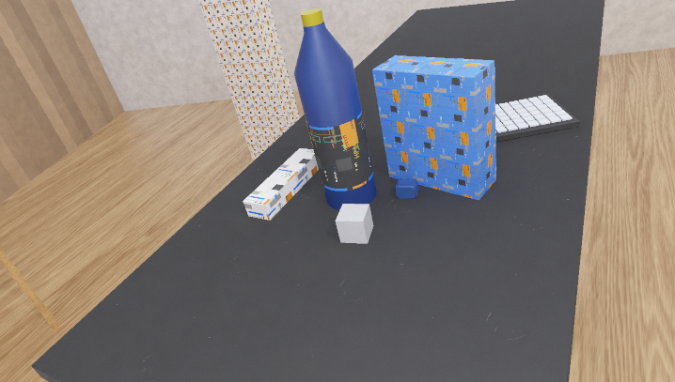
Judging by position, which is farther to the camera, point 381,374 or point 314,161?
point 314,161

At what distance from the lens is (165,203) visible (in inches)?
101.71

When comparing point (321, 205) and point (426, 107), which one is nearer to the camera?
point (426, 107)

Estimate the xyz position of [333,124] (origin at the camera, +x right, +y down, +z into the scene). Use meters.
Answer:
(-0.006, -0.098, 0.663)

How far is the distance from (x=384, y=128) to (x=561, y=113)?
1.145 feet

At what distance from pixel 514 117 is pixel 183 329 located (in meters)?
0.681

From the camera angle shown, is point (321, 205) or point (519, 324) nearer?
point (519, 324)

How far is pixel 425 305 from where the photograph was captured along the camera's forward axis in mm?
557

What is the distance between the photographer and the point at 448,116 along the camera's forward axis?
65.6 cm

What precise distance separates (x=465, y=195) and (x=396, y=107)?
176 millimetres

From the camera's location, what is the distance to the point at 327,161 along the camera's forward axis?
0.705 meters

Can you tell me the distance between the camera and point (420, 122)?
0.695 meters

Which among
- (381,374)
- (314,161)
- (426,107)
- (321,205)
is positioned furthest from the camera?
(314,161)

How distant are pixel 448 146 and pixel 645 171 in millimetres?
1742

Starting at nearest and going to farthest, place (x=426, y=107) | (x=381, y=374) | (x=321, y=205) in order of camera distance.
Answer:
(x=381, y=374), (x=426, y=107), (x=321, y=205)

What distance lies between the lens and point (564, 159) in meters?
0.752

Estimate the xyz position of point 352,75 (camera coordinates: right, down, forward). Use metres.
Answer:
(0.021, -0.166, 0.648)

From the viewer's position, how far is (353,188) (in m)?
0.726

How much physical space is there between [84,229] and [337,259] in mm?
2350

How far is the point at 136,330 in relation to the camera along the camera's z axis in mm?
615

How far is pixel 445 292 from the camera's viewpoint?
568 mm

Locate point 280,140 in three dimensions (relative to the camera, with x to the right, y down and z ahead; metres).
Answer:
(-0.129, -0.116, 1.027)

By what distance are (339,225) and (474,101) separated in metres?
0.255
